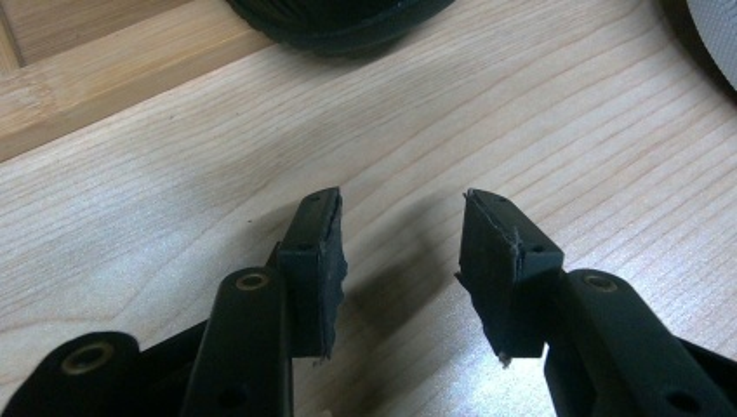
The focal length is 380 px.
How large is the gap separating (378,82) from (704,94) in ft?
0.40

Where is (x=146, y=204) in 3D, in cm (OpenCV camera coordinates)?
(-6.9, -0.2, 11.7)

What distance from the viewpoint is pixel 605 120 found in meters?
0.13

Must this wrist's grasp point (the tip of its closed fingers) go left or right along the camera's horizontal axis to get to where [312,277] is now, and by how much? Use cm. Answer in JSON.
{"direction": "left", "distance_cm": 2.0}

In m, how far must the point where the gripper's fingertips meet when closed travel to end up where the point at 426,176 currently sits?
0.02

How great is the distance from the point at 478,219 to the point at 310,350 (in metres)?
0.05

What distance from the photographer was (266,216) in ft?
0.39

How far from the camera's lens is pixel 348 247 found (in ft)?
0.38

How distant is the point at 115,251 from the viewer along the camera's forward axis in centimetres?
11.2

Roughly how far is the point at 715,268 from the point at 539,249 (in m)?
0.09

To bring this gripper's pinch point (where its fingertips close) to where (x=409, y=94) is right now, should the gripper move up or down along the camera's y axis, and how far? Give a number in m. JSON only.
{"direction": "up", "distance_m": 0.048}

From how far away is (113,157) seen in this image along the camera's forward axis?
0.12m

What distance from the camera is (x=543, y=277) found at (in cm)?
7.1

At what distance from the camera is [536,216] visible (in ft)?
0.40

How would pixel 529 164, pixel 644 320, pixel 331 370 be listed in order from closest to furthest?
pixel 644 320
pixel 331 370
pixel 529 164

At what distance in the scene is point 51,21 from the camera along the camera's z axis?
0.13 m

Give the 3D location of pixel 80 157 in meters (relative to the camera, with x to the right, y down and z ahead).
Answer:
(-0.092, -0.017, 0.120)

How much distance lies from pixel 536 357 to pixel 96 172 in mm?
134

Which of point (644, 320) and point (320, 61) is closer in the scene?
point (644, 320)

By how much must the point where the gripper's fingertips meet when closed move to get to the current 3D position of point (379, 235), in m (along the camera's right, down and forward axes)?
(-0.006, 0.001, 0.005)

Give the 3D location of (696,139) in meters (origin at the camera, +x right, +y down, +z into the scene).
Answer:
(0.117, -0.025, 0.133)

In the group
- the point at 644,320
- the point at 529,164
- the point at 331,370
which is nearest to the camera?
the point at 644,320

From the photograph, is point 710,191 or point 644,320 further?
point 710,191

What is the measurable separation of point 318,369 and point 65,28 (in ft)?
0.45

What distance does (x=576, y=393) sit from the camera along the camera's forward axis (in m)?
0.06

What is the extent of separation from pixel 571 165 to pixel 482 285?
6.9cm
